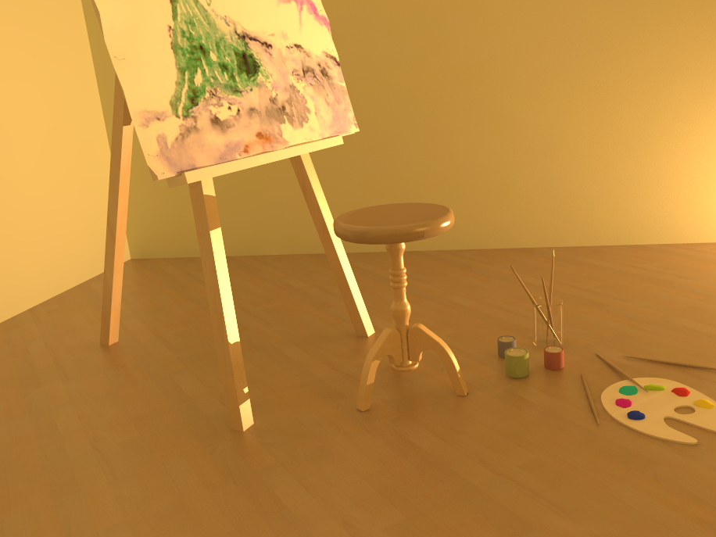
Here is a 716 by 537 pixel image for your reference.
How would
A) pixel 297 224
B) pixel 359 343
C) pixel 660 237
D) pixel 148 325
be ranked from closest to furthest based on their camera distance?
pixel 359 343
pixel 148 325
pixel 660 237
pixel 297 224

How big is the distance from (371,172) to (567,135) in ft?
3.31

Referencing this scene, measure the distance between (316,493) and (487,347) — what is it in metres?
0.96

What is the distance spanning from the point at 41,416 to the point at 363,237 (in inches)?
47.5

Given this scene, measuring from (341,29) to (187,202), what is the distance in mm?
1317

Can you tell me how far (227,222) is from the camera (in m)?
3.98

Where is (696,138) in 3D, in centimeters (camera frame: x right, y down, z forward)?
(159, -61, 325)

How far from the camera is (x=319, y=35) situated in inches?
97.4

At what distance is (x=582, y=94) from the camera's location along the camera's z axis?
131 inches

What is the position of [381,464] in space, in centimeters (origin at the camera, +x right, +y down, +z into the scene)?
(6, 49, 173)

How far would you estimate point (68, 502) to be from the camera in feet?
5.60

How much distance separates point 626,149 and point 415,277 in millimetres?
1194

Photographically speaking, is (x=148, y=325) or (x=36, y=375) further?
(x=148, y=325)

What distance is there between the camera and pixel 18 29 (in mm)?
3356

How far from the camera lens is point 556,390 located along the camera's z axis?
79.9 inches

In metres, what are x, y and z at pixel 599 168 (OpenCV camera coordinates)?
(1.18, -0.49, 3.39)

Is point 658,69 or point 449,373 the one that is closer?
point 449,373

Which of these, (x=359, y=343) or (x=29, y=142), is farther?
(x=29, y=142)

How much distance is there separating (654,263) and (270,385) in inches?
74.1

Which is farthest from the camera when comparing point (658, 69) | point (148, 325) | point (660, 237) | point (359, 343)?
point (660, 237)

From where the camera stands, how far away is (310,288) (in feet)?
10.7

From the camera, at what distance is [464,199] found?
3.60 meters

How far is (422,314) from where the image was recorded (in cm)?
276
